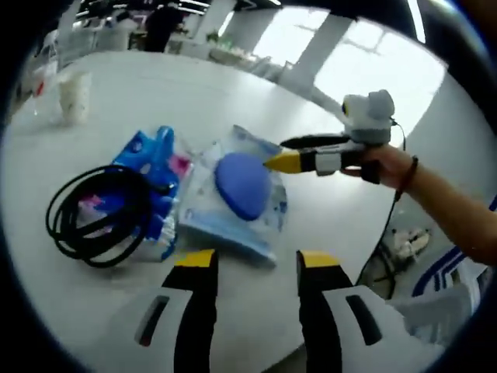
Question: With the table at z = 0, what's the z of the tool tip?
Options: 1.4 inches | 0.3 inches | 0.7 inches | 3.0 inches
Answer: 1.4 inches

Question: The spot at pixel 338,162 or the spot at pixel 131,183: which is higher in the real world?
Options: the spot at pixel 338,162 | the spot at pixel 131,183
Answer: the spot at pixel 338,162

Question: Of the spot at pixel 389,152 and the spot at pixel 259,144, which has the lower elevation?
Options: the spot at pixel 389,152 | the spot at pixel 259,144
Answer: the spot at pixel 259,144

